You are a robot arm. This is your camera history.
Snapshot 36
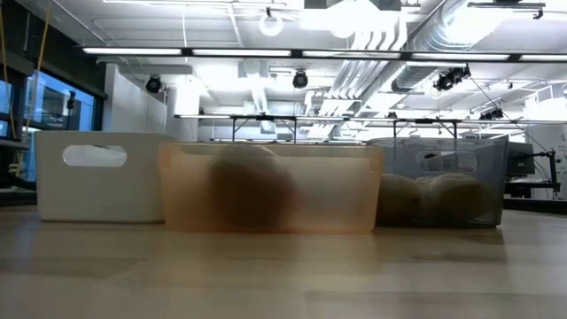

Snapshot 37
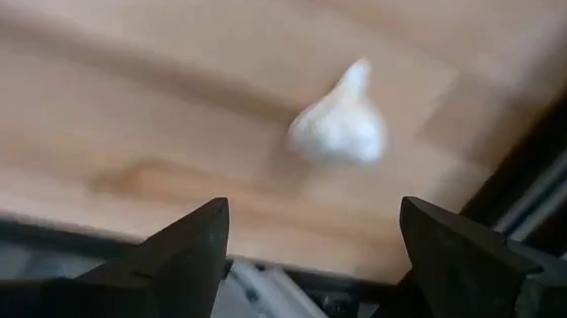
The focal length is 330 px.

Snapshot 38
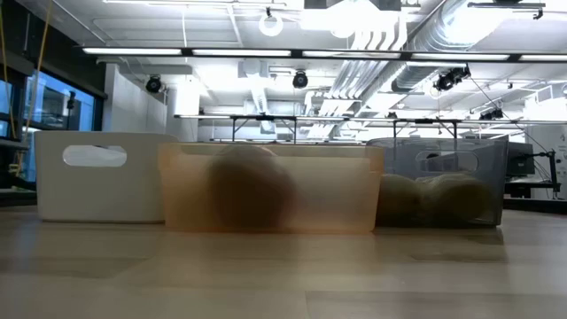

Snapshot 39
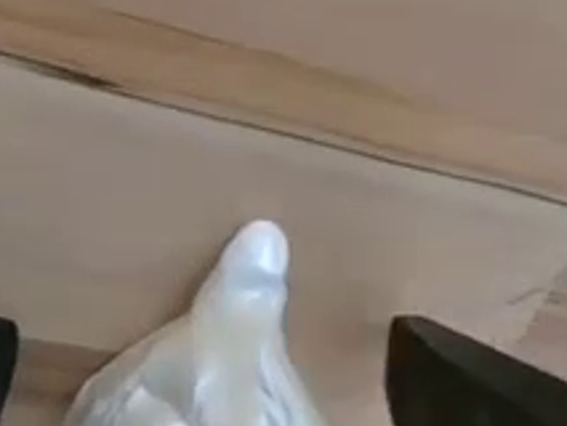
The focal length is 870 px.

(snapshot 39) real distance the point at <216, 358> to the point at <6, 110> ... 3 centimeters.
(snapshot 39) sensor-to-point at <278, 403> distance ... 9 centimeters.
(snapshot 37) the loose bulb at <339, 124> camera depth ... 11 centimeters.
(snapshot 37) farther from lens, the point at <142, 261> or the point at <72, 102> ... The point at <72, 102>.
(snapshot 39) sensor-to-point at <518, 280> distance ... 11 centimeters.
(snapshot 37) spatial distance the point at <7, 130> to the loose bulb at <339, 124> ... 13 centimeters.
